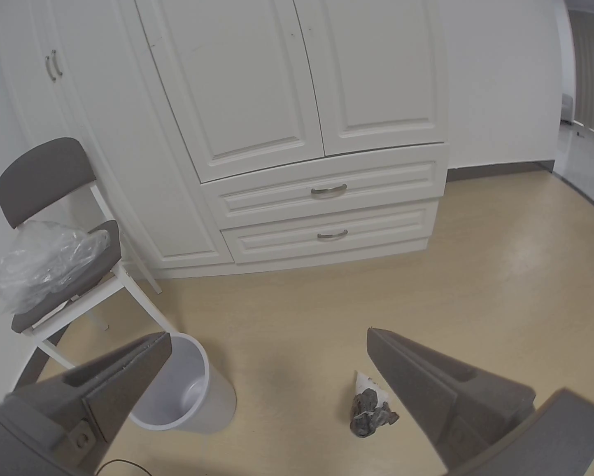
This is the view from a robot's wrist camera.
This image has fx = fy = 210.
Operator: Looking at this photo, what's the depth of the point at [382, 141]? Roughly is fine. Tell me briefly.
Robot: It's roughly 57 centimetres from the lens.
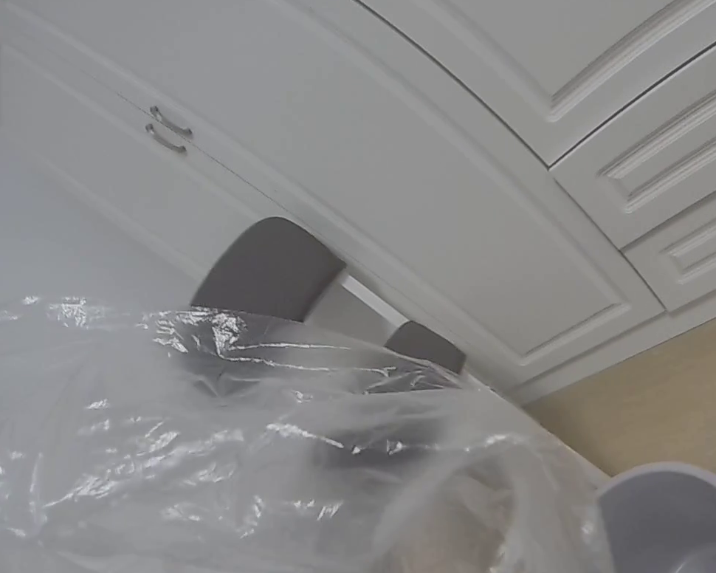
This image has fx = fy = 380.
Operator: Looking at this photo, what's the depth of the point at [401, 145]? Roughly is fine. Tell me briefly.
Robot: It's roughly 64 centimetres from the lens.
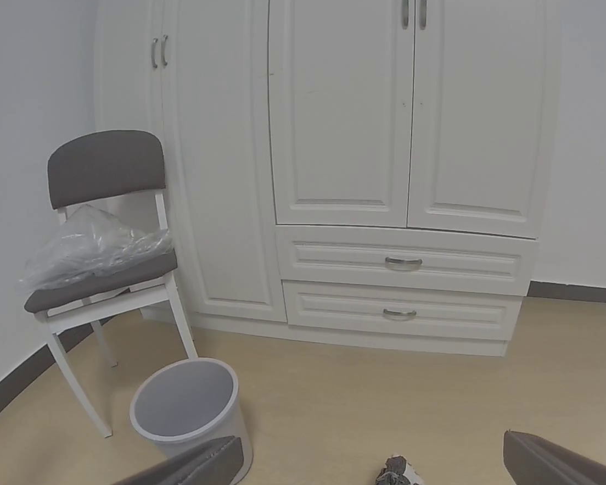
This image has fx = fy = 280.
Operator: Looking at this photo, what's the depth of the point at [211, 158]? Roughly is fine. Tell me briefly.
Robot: It's roughly 92 centimetres from the lens.
